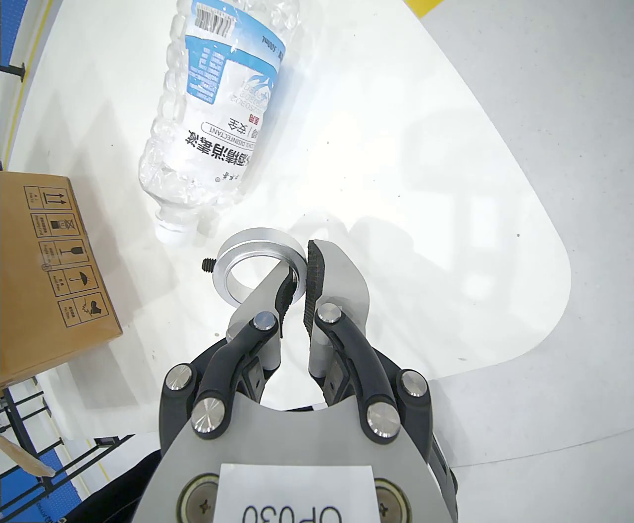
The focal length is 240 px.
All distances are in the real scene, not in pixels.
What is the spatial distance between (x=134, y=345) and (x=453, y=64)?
896mm

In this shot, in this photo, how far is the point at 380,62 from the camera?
132 millimetres

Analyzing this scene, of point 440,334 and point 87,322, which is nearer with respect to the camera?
point 440,334

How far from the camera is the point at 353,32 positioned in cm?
13.5

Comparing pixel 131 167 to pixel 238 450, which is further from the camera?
pixel 131 167

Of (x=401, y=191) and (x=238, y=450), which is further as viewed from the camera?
(x=401, y=191)

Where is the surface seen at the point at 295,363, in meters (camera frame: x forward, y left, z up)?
(0.201, 0.007, -0.094)

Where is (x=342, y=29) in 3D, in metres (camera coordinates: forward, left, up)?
(0.138, -0.025, 0.138)

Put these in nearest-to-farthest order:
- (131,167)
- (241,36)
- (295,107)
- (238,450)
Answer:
1. (238,450)
2. (241,36)
3. (295,107)
4. (131,167)

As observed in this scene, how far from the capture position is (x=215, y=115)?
0.127 meters

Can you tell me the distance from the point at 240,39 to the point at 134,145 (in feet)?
0.632

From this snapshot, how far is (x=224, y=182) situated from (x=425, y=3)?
0.843 m

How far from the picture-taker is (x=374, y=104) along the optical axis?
0.137 m

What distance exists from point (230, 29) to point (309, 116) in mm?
63

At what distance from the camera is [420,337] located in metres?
0.144

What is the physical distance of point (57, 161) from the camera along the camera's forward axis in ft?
1.076

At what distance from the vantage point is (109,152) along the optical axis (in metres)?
0.262

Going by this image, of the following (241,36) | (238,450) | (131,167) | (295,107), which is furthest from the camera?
(131,167)

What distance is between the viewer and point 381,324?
155 mm

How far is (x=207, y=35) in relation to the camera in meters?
0.113

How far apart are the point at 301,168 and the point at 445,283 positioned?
0.117m

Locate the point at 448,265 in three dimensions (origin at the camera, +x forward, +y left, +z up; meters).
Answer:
(0.133, -0.084, -0.007)

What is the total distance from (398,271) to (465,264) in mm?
37
